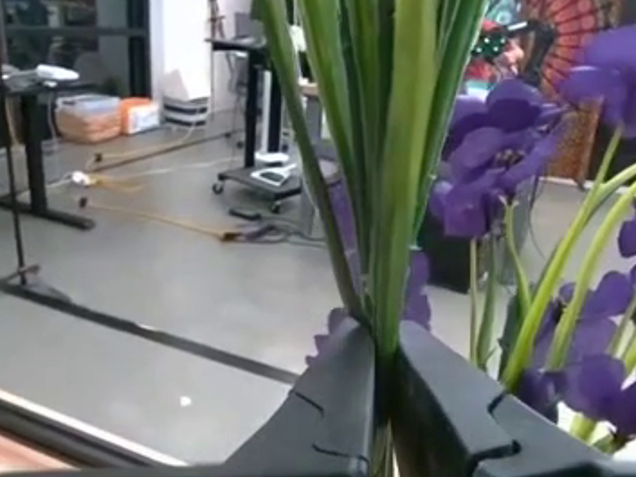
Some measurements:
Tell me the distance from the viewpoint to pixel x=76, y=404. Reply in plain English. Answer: The camera is separated from pixel x=76, y=404 by 6.1 feet.
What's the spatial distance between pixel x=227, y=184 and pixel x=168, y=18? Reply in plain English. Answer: Between pixel x=227, y=184 and pixel x=168, y=18, the distance is 7.2 feet.
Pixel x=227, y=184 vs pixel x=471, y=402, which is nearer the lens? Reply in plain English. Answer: Between pixel x=227, y=184 and pixel x=471, y=402, the one that comes first in depth is pixel x=471, y=402.
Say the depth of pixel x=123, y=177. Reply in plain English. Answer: Measured from the camera, pixel x=123, y=177 is 13.5 feet away.
